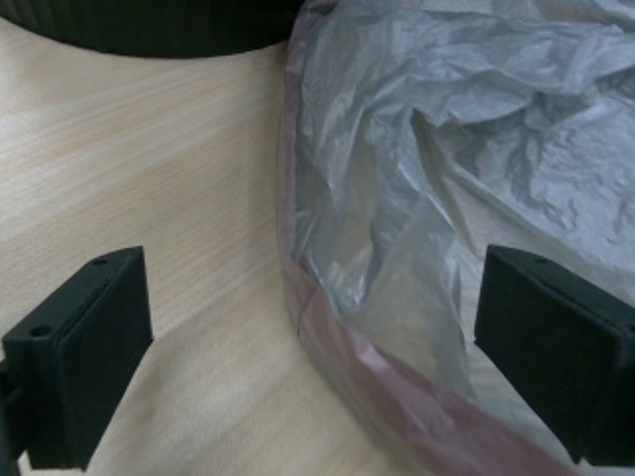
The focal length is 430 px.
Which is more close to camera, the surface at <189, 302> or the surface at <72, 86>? The surface at <189, 302>
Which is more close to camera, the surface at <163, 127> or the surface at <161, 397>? The surface at <161, 397>
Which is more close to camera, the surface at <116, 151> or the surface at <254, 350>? The surface at <254, 350>
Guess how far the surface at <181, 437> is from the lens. Roughly 10.6cm
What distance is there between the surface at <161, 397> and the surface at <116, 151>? Roughly 8.8cm
